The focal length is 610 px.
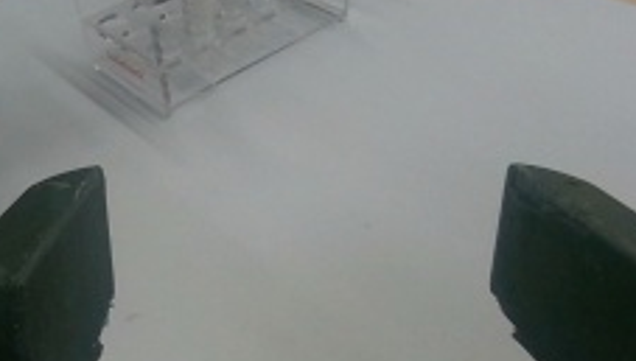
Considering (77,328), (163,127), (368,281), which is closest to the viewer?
(77,328)

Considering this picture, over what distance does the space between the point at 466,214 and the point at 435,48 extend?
0.476 feet

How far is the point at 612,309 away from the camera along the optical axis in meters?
0.079

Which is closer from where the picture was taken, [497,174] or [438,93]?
[497,174]

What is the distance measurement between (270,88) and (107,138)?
0.099 meters

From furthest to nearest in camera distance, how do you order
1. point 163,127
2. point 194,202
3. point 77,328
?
point 163,127
point 194,202
point 77,328

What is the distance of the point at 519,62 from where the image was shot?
0.388 meters

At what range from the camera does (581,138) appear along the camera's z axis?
1.098 feet

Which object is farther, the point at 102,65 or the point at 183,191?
the point at 102,65

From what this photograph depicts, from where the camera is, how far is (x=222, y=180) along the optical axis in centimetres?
30.4

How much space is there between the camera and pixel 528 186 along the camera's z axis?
0.316ft

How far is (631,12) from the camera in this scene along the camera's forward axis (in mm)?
434

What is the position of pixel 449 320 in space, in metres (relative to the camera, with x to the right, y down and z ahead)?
(0.052, 0.056, 0.248)

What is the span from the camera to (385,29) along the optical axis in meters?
0.415

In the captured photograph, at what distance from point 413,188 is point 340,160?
0.040m

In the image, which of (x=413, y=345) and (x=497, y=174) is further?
(x=497, y=174)

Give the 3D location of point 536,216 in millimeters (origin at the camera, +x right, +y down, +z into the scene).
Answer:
(32, 5, 93)

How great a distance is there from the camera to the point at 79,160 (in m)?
0.313

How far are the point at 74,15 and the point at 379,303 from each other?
314 mm

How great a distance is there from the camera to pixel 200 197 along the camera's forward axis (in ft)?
0.967

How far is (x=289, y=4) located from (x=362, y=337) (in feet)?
0.842

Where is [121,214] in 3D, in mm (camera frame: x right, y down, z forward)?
(-95, 16, 286)

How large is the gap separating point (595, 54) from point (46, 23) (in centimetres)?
36.3
